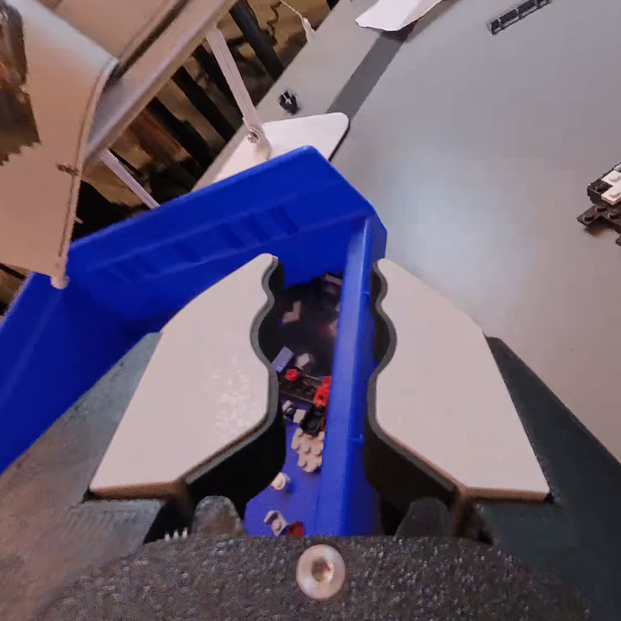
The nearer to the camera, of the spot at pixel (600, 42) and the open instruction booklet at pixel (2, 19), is the open instruction booklet at pixel (2, 19).
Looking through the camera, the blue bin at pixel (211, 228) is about 285 millimetres away.
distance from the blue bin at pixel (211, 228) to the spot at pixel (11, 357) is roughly 195 millimetres
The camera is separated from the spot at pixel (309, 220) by 262 millimetres.
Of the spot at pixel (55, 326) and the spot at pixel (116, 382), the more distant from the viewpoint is the spot at pixel (55, 326).
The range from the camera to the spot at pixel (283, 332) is 300 millimetres.
